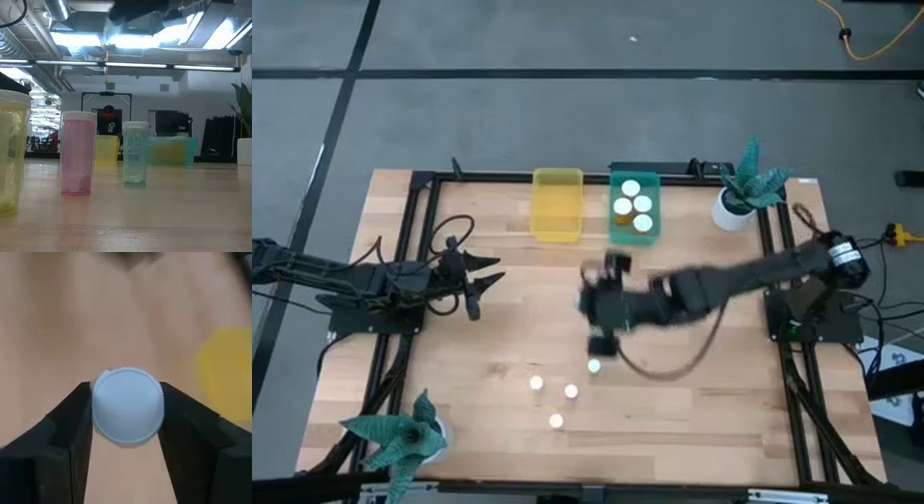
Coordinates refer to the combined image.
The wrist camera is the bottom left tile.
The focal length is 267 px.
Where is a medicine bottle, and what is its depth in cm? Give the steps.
Pixel: (127, 406)
Opposite edges: (128, 367), (128, 446)
Size in pixels = 446 − 367 = 79 px
Real size ≈ 2.8 cm
Distance = focal length × real size / size in pixels = 267 × 2.8 / 79 = 9.5 cm
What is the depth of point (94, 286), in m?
0.43
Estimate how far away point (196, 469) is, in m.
0.07
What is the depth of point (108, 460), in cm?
31.9
